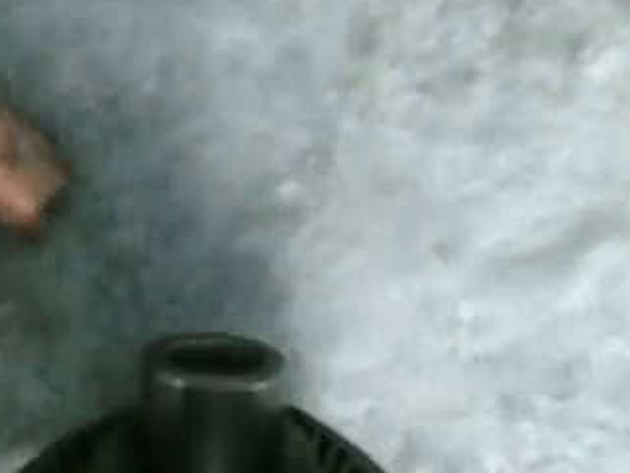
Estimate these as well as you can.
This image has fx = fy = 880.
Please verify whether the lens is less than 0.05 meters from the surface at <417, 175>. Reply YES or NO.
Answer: NO.
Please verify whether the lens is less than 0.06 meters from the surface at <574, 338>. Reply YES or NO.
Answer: NO.
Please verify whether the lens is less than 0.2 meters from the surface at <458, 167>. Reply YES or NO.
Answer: YES.
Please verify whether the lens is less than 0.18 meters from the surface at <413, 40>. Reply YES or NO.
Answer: YES.
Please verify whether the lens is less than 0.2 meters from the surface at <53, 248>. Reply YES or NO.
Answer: YES.
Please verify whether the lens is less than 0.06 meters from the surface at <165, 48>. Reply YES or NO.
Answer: NO.
